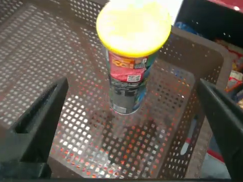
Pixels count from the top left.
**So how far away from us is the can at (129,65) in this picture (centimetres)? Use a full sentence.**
The z-distance from the camera to the can at (129,65) is 18.5 centimetres.

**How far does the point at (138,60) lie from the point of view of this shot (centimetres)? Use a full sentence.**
Looking through the camera, the point at (138,60) is about 17.5 centimetres away.

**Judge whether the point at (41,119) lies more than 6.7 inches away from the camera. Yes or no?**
no

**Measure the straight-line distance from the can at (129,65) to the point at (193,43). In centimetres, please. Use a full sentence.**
The distance from the can at (129,65) to the point at (193,43) is 22.0 centimetres.

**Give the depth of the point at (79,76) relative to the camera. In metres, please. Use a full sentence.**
The distance from the camera to the point at (79,76) is 0.389 metres.

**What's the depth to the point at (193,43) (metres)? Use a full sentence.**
The estimated depth of the point at (193,43) from the camera is 0.342 metres.

